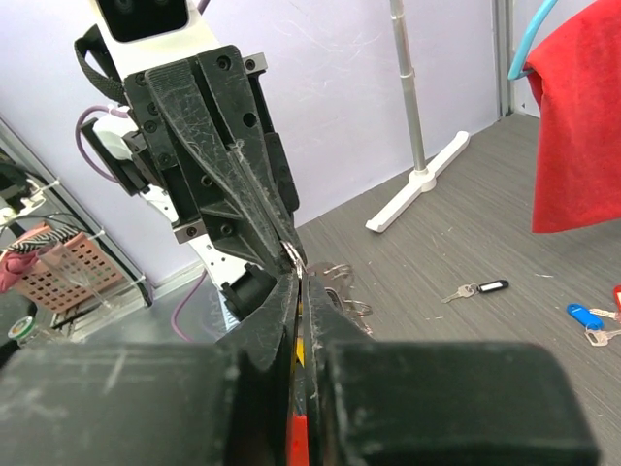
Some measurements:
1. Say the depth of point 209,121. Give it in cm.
18.6 cm
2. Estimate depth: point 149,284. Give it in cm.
91.9 cm
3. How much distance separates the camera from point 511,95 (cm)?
95.6 cm
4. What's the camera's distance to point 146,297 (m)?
0.895 m
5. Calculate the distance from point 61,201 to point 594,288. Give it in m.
0.933 m
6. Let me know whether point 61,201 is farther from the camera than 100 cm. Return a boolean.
false
